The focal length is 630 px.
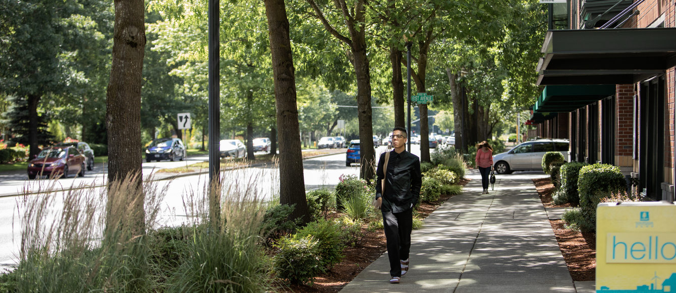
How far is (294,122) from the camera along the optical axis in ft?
29.6

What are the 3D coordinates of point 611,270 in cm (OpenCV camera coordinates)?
(171, 78, 395)

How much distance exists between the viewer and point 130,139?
6672mm

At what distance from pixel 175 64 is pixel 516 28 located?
38082 millimetres

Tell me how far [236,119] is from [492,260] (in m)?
32.1

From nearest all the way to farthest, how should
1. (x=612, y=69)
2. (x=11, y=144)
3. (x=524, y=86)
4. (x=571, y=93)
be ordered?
(x=612, y=69)
(x=571, y=93)
(x=524, y=86)
(x=11, y=144)

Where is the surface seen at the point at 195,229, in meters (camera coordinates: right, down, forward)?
(-1.23, 0.72, 5.46)

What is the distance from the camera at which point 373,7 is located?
1492 cm

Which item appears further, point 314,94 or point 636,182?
point 314,94

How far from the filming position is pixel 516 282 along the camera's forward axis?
261 inches

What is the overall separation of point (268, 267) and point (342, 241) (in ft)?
8.51

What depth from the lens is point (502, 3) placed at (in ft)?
51.0

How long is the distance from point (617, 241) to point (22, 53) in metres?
30.9

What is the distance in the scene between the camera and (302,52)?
18141 millimetres

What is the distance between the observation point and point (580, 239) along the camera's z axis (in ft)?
30.9

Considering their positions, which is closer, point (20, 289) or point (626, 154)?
point (20, 289)

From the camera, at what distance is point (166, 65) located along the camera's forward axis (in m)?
50.4

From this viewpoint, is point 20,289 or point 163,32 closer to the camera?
point 20,289

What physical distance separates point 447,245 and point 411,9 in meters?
6.73

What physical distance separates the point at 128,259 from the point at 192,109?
168 ft

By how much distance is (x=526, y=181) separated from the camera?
23172 mm

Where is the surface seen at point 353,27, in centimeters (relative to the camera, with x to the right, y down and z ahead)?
(35, -273, 1454)

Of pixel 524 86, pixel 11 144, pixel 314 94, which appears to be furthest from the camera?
pixel 314 94
